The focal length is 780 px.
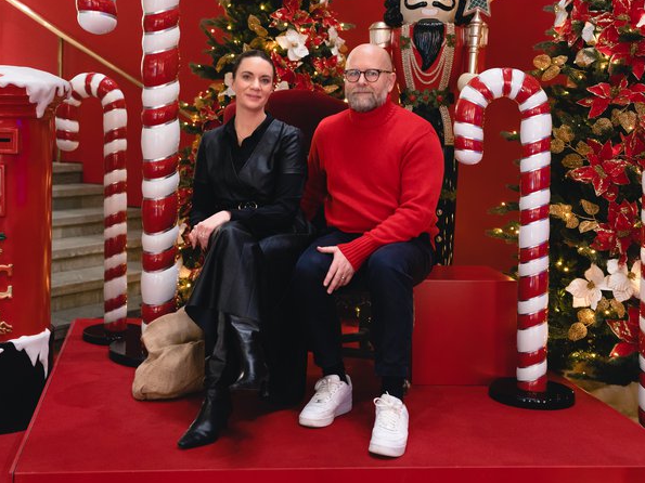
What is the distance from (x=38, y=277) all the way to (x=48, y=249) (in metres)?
0.14

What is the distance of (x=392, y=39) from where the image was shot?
13.2 ft

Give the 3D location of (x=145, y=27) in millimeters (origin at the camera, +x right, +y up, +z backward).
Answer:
(-737, 892, -3225)

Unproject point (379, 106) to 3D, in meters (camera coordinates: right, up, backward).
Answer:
(0.22, 0.52, -2.98)

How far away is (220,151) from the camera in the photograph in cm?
302

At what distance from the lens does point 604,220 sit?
133 inches

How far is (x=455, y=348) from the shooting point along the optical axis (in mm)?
3142

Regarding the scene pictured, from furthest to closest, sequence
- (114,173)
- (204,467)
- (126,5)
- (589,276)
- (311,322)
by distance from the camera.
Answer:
(126,5), (114,173), (589,276), (311,322), (204,467)

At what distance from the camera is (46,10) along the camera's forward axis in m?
6.87

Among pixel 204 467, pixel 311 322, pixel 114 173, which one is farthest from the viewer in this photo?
pixel 114 173

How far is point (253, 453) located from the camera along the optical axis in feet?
7.79

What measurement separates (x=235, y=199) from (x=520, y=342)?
4.08ft

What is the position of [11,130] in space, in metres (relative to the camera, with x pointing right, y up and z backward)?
(-1.18, 0.42, -2.92)

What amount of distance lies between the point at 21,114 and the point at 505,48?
308cm

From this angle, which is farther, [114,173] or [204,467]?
[114,173]

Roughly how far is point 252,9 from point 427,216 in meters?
2.17

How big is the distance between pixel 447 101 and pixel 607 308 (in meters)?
1.32

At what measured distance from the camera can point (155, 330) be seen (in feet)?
9.65

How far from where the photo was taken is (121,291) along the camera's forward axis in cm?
392

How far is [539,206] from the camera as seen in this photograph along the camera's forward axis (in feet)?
9.87

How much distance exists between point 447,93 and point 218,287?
6.24ft

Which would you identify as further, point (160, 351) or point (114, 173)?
point (114, 173)
